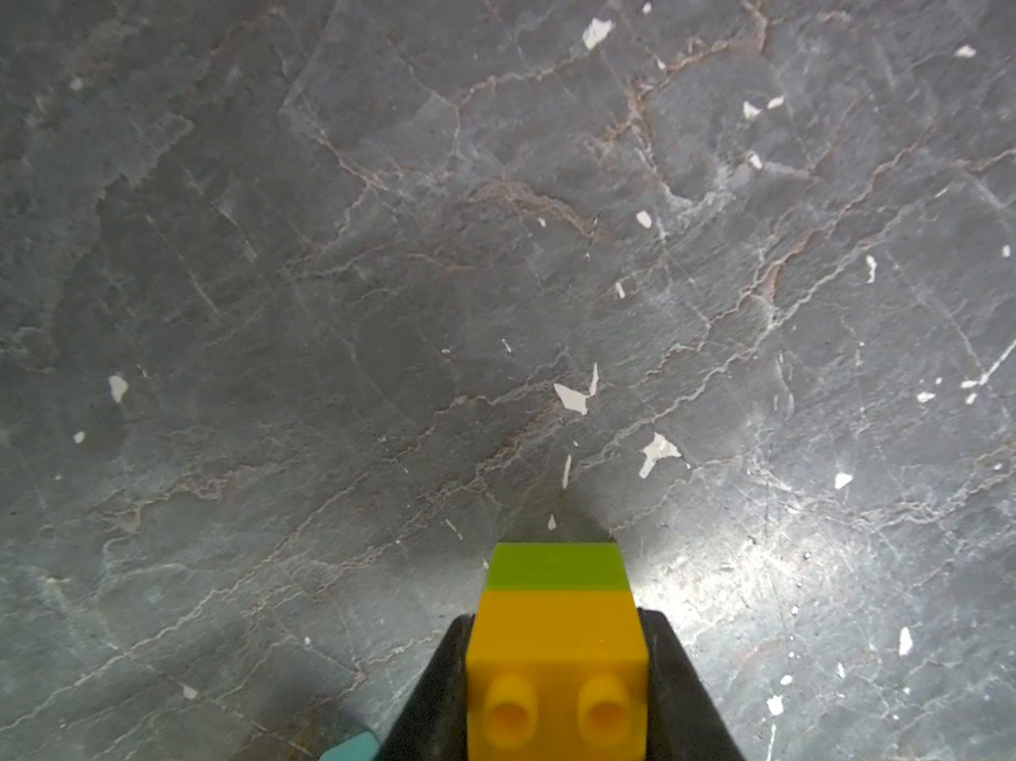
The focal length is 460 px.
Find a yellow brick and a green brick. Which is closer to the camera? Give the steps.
Yellow brick: pixel (557, 659), depth ≈ 7.3 cm
Green brick: pixel (530, 566), depth ≈ 10.0 cm
Compare the depths: 7.3 < 10.0
Closer to the camera: yellow brick
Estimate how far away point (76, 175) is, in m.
0.098
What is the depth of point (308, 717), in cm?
11.7
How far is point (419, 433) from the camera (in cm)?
10.6
